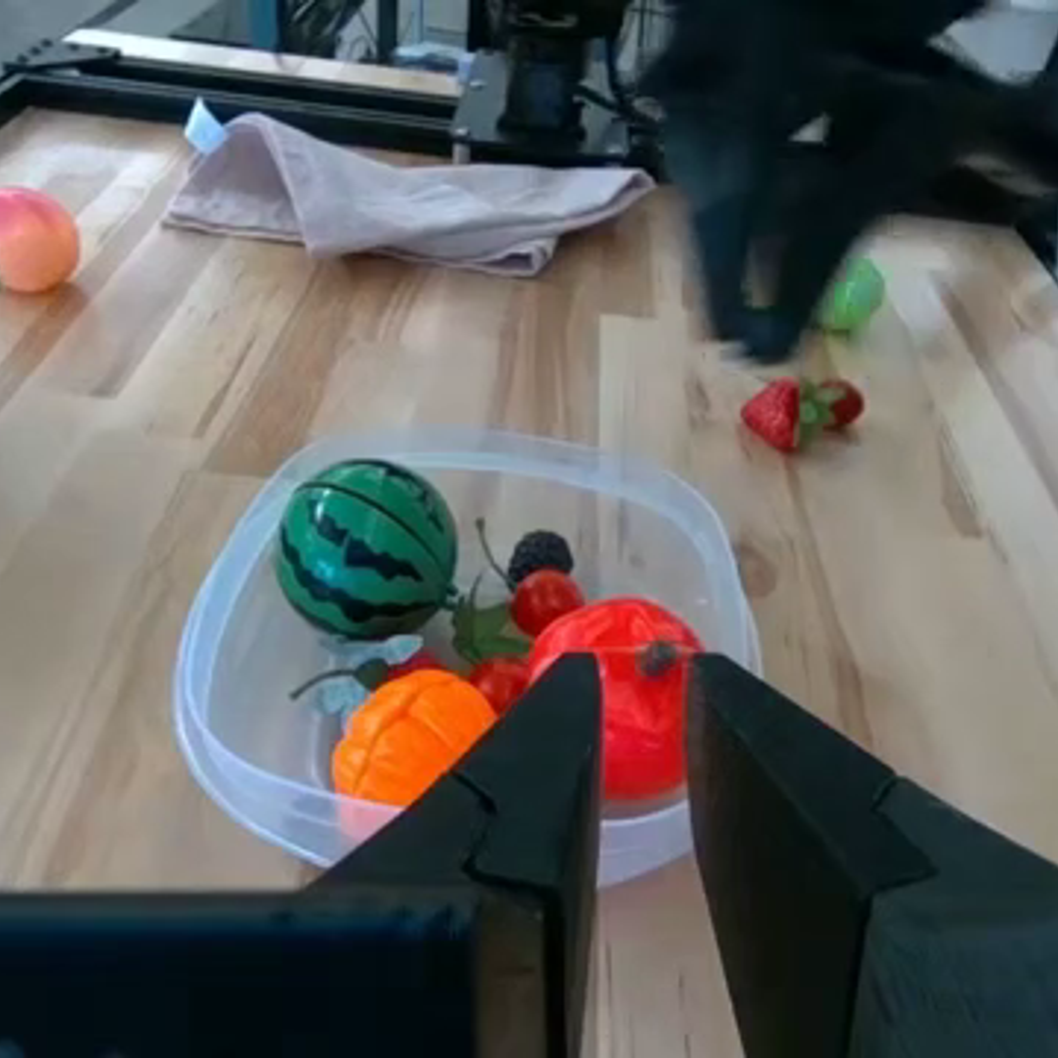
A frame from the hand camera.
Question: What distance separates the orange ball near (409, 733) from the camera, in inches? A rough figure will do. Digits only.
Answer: 11

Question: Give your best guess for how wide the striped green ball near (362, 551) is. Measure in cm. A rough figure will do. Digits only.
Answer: 6

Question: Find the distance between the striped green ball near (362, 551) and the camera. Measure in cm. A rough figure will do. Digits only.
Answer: 31

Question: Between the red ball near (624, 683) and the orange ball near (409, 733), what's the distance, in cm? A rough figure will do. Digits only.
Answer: 6

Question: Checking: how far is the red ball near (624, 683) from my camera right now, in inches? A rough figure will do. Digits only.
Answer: 11

